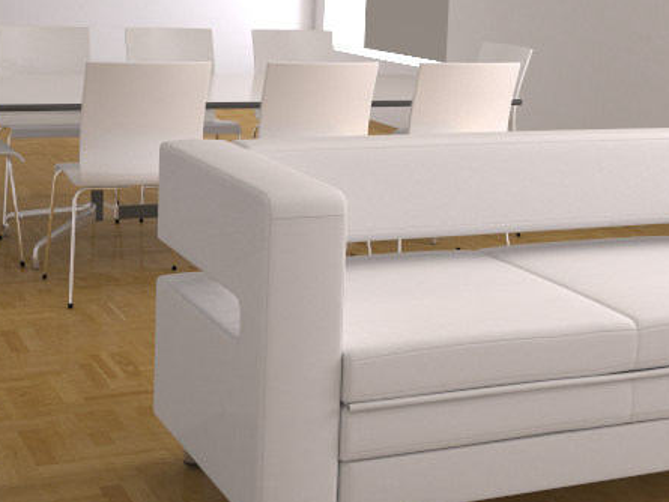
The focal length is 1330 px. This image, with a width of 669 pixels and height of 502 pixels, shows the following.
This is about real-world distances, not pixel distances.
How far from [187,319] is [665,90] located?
4.82 m

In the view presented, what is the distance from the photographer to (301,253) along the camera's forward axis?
9.11 feet

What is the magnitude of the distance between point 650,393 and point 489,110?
253cm

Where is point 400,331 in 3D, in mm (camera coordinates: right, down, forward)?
(147, 176, 2991)

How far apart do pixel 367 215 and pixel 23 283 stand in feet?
7.54

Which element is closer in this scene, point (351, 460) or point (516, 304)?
point (351, 460)

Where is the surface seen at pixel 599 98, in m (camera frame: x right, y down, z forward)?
(1.61, -0.92, 8.01)

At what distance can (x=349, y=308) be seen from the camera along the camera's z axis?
3157 mm

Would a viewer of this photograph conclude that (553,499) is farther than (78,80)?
No

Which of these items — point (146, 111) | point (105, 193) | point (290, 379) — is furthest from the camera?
point (105, 193)

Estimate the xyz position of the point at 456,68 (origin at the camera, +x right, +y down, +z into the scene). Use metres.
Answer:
(0.50, -0.74, 5.39)

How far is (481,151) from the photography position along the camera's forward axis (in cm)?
365

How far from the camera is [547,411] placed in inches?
122

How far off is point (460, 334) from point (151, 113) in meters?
2.33

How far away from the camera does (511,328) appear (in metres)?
3.04

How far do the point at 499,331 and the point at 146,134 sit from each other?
2341mm

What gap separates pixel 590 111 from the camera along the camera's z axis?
319 inches

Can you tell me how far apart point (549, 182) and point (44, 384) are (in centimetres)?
167

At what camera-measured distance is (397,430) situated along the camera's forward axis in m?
2.96

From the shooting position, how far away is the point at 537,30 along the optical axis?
8.59m

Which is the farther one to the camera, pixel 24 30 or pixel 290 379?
pixel 24 30

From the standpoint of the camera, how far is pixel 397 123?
1056 centimetres

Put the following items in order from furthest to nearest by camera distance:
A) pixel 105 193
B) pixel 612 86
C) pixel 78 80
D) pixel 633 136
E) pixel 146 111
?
pixel 612 86 → pixel 105 193 → pixel 78 80 → pixel 146 111 → pixel 633 136
